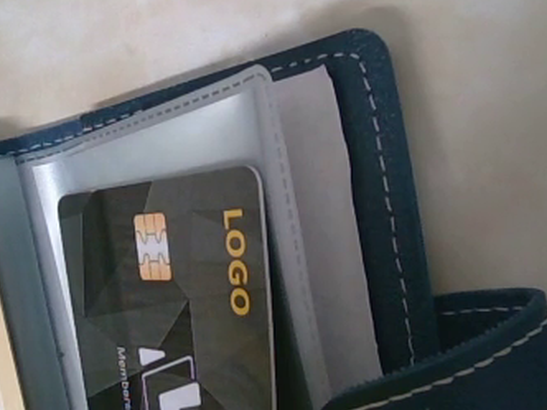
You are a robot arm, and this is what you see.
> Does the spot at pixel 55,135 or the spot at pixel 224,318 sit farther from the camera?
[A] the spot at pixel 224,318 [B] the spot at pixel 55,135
B
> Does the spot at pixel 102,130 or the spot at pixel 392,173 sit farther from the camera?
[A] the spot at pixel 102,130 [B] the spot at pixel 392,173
A
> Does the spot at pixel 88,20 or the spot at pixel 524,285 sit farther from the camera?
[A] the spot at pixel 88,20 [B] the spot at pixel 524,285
A
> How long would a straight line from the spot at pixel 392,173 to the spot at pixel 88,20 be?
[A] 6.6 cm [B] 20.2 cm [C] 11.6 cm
A
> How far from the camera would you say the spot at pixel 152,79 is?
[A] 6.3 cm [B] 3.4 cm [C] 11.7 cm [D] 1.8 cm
C
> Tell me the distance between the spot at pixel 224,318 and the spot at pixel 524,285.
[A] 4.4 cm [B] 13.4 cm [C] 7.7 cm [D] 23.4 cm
A
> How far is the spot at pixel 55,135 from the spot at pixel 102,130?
1.4 cm
